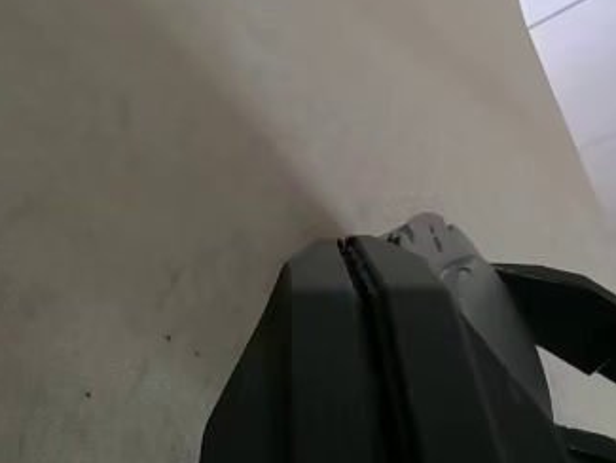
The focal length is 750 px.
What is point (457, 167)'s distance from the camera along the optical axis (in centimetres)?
39.7

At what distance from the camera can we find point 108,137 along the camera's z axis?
0.18 meters

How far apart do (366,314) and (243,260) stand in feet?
0.43

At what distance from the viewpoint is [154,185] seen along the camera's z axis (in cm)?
18.4

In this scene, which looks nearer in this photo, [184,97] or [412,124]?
[184,97]

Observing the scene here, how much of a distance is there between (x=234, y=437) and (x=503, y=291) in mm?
179

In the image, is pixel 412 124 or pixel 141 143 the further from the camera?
pixel 412 124

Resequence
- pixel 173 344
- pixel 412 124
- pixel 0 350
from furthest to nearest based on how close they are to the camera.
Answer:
pixel 412 124, pixel 173 344, pixel 0 350

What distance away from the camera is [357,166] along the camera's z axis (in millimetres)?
294

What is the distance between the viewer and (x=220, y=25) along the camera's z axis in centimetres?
24.4

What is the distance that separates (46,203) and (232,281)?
5.9cm

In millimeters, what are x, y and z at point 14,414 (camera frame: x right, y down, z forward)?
(-50, 32, 127)

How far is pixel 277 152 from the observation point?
24.4cm

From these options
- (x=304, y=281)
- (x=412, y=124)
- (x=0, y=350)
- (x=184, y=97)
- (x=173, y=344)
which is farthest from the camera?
(x=412, y=124)

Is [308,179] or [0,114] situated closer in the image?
[0,114]

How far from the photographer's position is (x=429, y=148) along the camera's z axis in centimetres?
37.3

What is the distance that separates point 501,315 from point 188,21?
128mm

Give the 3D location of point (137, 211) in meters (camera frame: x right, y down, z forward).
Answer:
(-0.040, -0.005, 0.175)

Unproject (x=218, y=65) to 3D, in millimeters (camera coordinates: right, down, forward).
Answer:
(-28, -52, 233)

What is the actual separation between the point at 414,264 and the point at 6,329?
82 mm

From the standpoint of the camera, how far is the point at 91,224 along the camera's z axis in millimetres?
161

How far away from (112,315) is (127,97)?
6.2 centimetres

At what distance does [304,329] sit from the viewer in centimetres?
7.2
